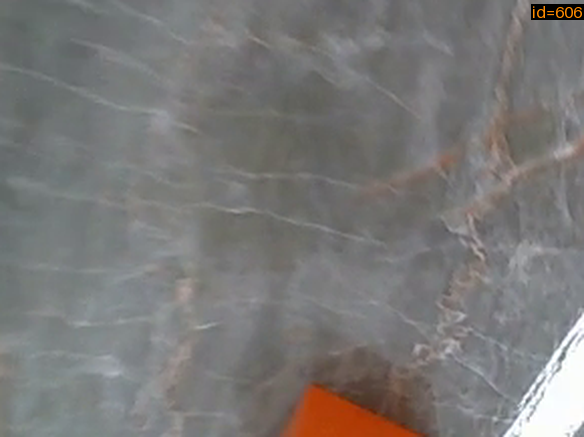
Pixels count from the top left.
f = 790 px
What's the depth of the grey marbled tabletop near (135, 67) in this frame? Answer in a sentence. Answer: From where the picture was taken, the grey marbled tabletop near (135, 67) is about 6.0in away.
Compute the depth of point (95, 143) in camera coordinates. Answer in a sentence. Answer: The depth of point (95, 143) is 6.2in.
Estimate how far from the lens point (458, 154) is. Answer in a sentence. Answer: The estimated depth of point (458, 154) from the camera is 5.8in.
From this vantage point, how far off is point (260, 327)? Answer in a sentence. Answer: In camera coordinates, point (260, 327) has a depth of 6.4in.
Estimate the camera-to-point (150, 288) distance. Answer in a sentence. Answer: From the viewpoint of this photo, point (150, 288) is 6.4in away.
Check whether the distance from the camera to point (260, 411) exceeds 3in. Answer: yes
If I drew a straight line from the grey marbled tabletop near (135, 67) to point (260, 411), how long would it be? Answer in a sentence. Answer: Measured in 3D, the distance from the grey marbled tabletop near (135, 67) to point (260, 411) is 2.9in.
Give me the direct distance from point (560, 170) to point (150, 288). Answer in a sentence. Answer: Point (150, 288) lies at a distance from point (560, 170) of about 3.3in.
